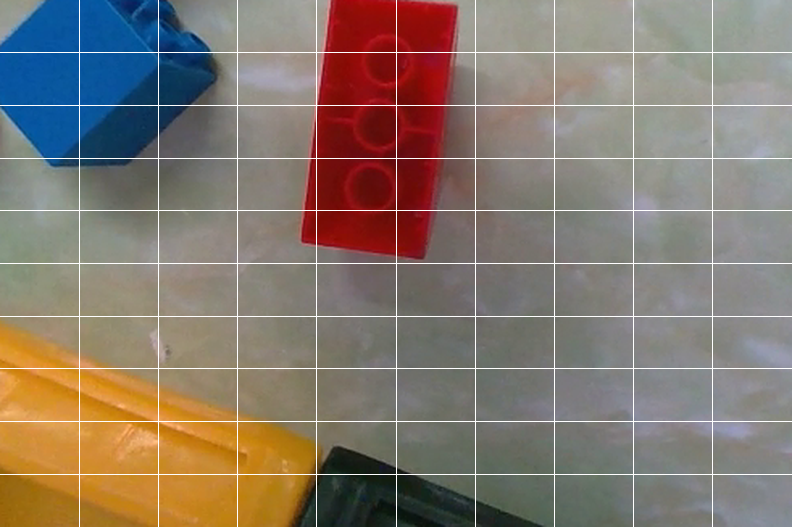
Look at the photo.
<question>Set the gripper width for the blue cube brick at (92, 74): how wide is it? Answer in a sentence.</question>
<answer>The estimated width of the blue cube brick at (92, 74) is 50 mm.</answer>
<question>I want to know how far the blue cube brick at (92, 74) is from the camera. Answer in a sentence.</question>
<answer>The range from the camera to the blue cube brick at (92, 74) is 153 mm.</answer>
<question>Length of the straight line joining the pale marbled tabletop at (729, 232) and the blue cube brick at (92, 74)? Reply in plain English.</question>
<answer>Straight-line distance, the pale marbled tabletop at (729, 232) to the blue cube brick at (92, 74): 171 mm.</answer>
